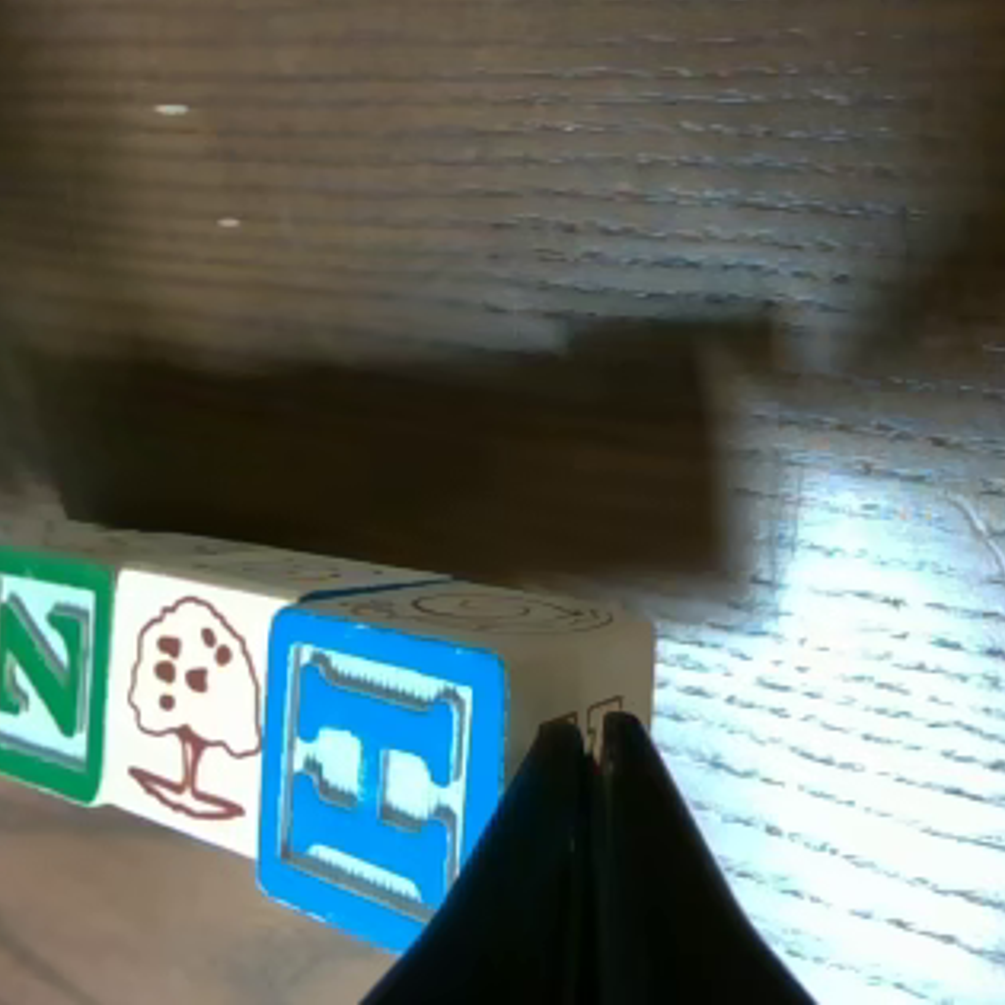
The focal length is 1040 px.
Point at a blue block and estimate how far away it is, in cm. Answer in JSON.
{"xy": [387, 700], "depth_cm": 10.2}
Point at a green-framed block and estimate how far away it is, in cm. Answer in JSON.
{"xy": [39, 595], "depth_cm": 13.3}
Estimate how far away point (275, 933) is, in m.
0.19
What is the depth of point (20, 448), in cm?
18.1
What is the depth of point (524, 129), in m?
0.13
